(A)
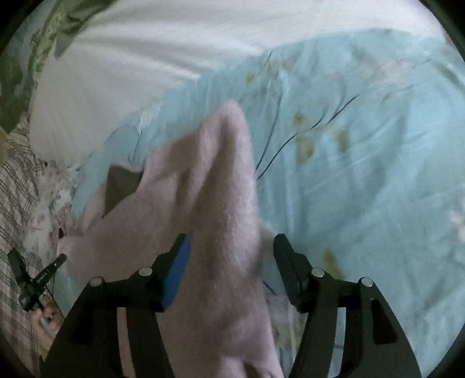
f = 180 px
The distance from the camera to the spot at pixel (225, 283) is 104mm.
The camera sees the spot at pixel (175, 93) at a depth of 291mm.
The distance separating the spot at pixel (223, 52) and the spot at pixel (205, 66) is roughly 41mm.
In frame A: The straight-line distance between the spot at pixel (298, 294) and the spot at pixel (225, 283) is 54mm.
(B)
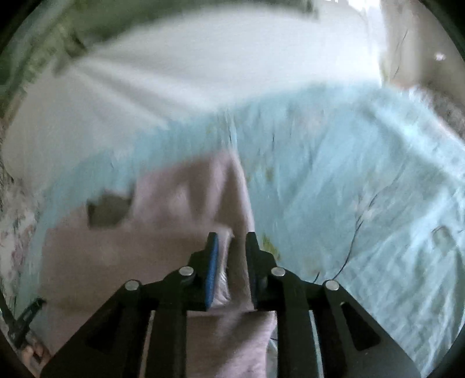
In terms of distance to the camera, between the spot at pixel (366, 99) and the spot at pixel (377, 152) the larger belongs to the spot at pixel (366, 99).
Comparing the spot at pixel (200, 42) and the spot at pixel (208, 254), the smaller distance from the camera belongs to the spot at pixel (208, 254).
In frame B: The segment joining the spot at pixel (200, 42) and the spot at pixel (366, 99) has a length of 486mm.
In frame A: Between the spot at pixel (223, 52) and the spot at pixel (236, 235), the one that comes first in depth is the spot at pixel (236, 235).
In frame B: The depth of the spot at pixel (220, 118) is 370mm.
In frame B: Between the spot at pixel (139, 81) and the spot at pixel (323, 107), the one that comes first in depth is the spot at pixel (139, 81).
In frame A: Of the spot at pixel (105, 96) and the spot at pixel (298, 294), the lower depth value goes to the spot at pixel (298, 294).
